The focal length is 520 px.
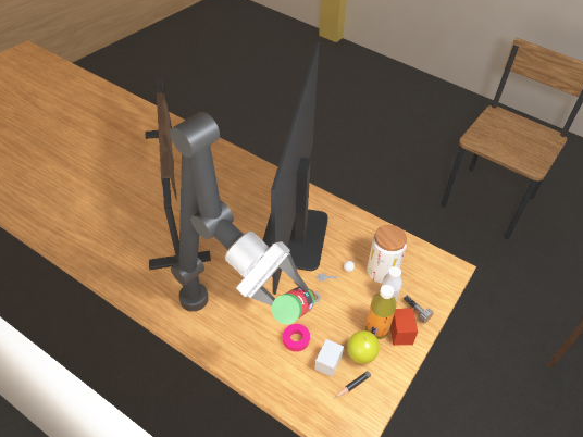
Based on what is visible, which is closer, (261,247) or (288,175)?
(261,247)

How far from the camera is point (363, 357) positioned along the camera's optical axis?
1.189 m

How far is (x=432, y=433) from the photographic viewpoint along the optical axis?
2.043 m

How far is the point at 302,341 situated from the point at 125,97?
1.172 meters

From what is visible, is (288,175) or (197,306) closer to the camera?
(288,175)

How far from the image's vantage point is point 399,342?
1.256m

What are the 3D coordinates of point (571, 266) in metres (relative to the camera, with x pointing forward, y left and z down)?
(2.605, -1.444, 0.250)

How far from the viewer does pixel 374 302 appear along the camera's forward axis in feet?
3.929

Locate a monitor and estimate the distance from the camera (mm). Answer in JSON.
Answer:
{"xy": [296, 187], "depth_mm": 1314}

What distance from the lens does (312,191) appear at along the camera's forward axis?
1.617 meters

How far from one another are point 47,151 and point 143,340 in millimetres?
959

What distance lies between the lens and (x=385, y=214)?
2829 millimetres

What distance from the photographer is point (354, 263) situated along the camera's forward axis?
1.433 m

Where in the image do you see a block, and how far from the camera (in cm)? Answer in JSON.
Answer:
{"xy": [404, 327], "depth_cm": 122.6}

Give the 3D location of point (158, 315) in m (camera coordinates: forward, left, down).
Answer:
(1.318, 0.328, 0.241)

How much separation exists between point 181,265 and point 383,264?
50.0 cm

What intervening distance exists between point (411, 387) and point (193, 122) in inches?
67.79

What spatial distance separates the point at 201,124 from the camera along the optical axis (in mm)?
835

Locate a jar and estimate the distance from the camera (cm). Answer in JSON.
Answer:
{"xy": [386, 251], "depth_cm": 129.0}

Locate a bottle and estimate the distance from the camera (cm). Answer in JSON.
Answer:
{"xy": [381, 312], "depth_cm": 119.0}

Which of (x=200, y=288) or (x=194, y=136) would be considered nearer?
(x=194, y=136)
